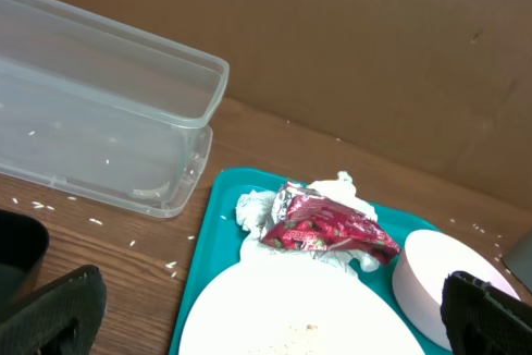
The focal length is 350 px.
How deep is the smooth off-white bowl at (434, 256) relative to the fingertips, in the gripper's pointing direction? 19 centimeters
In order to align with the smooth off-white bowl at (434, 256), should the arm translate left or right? right
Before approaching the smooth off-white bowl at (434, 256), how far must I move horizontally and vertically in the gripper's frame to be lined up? 15 centimeters to the right, 16 centimeters down
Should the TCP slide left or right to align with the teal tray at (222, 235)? left
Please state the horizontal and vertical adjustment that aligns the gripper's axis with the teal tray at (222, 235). 5 centimeters to the left, 14 centimeters down
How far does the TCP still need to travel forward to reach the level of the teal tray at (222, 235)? 20 centimeters
